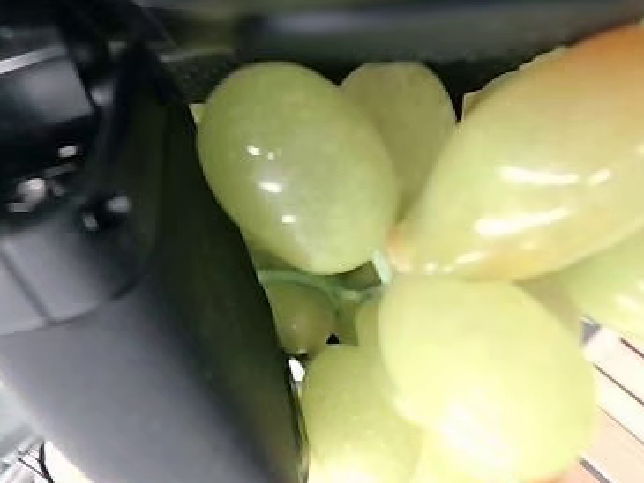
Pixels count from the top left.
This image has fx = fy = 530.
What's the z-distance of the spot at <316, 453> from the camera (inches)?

3.5 in

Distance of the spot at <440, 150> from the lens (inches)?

3.1 in

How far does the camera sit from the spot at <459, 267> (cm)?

7.4 cm

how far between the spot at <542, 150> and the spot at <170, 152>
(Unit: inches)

1.7 in

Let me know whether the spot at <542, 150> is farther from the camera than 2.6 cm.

yes

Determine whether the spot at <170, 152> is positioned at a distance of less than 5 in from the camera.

yes

